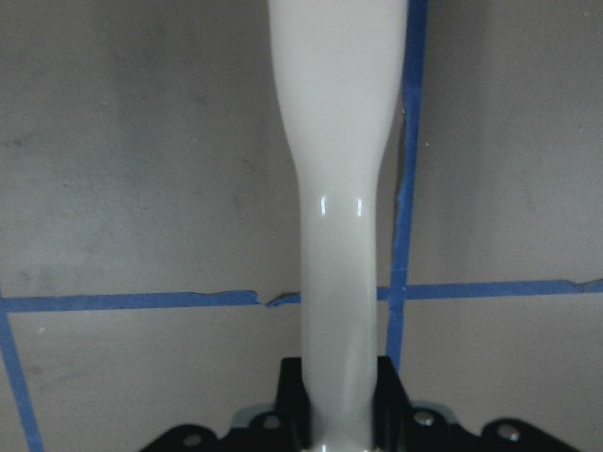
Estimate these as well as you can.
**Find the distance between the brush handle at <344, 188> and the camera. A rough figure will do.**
13 centimetres.

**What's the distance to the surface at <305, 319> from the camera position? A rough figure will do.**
14 centimetres.

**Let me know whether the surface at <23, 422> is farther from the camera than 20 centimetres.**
Yes.

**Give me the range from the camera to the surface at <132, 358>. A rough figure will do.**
27 centimetres.

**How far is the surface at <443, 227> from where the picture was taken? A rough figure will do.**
25 centimetres.

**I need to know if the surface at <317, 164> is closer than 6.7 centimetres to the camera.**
No.

